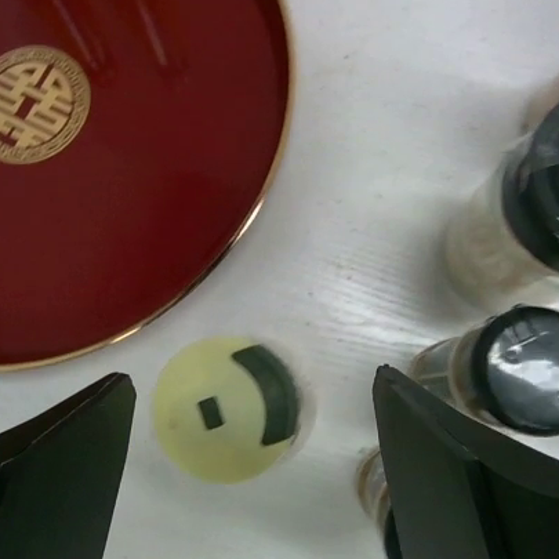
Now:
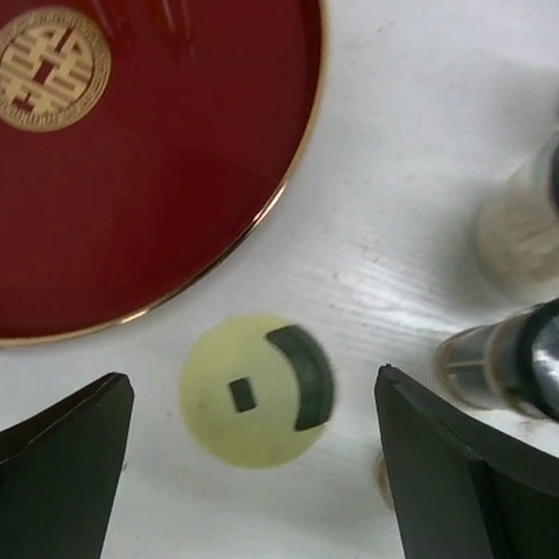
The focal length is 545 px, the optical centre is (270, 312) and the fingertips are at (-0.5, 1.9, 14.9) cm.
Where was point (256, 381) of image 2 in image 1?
[223, 400]
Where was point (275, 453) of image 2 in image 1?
[244, 468]
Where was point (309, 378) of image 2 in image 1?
[274, 396]
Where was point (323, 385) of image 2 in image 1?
[288, 402]
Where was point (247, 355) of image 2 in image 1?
[214, 375]
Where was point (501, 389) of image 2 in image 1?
[463, 399]
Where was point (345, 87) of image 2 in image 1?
[317, 111]
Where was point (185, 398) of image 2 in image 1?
[156, 418]
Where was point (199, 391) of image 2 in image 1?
[169, 411]
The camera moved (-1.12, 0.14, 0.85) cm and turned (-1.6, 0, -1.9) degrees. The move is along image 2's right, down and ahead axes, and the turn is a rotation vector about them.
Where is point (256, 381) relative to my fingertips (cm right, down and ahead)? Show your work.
Match in image 1: (223, 400)
Lens distortion: small
Corrected for the turn = (223, 400) rotated by (1.6, 0, 1.9) degrees = (221, 383)
Shift in x = 221 − 256 = -35 px
Pixels from centre = 221 − 270 = -49 px
Depth = (focal length × move right − pixels from centre × move ahead) / shift = (545 × (-1.12) − (-49) × 0.85) / (-35) = (-610.4 − (-41.65)) / (-35) = -568.75 / (-35) = 16.2 cm
Right of the camera = (x − centre x) × depth / focal length = (256 − 270) × 16.2 / 545 = -0.4 cm
Down from the camera = (y − centre y) × depth / focal length = (381 − 312) × 16.2 / 545 = 2.1 cm
Offset = (right, down, depth) − fingertips = (-0.4, 2.1, 16.2) − (-0.5, 1.9, 14.9) = (0.1, 0.2, 1.3) cm
Between the fingers? maybe
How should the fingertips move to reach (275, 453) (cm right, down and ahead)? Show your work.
Match in image 1: (244, 468)
Lens distortion: small
Corrected for the turn = (244, 468) rotated by (1.6, 0, 1.9) degrees = (239, 451)
Shift in x = 239 − 275 = -36 px
Pixels from centre = 239 − 270 = -31 px
Depth = (focal length × move right − pixels from centre × move ahead) / shift = (545 × (-1.12) − (-31) × 0.85) / (-36) = (-610.4 − (-26.35)) / (-36) = -584.05 / (-36) = 16.2 cm
Right of the camera = (x − centre x) × depth / focal length = (275 − 270) × 16.2 / 545 = 0.1 cm
Down from the camera = (y − centre y) × depth / focal length = (453 − 312) × 16.2 / 545 = 4.2 cm
Offset = (right, down, depth) − fingertips = (0.1, 4.2, 16.2) − (-0.5, 1.9, 14.9) = (0.6, 2.3, 1.3) cm
Between the fingers? no
